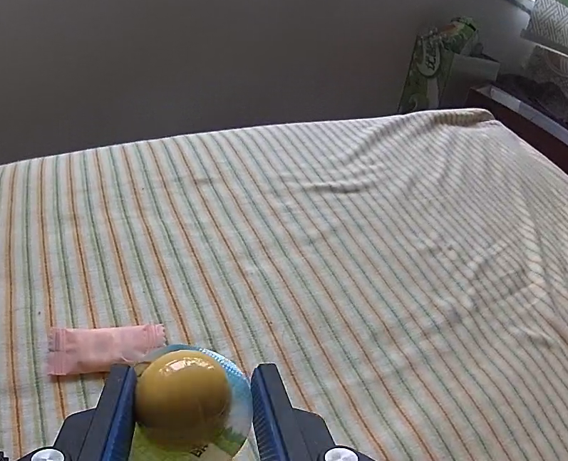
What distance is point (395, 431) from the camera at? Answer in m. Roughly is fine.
Point (395, 431) sits about 0.16 metres away.
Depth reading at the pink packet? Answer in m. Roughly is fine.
Around 0.16 metres.
